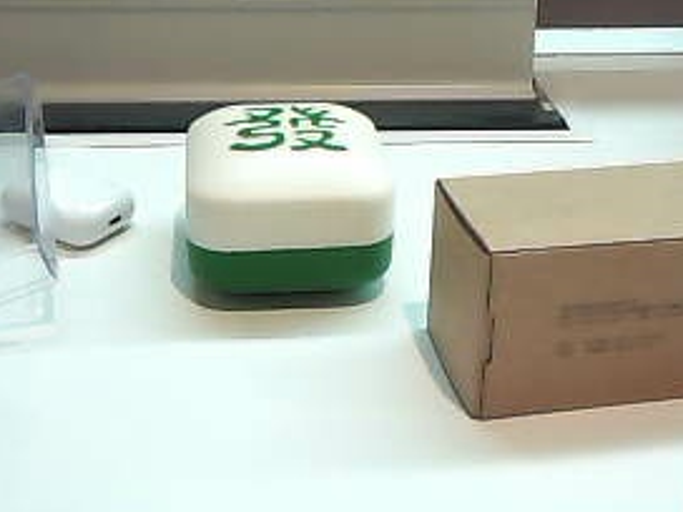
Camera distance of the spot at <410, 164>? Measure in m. 0.61 metres.
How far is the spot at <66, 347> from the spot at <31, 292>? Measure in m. 0.05 metres.
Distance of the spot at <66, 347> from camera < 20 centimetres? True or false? False.
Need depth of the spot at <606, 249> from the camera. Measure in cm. 39 centimetres.
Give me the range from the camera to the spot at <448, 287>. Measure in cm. 42 centimetres.
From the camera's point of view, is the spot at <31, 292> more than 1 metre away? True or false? False.
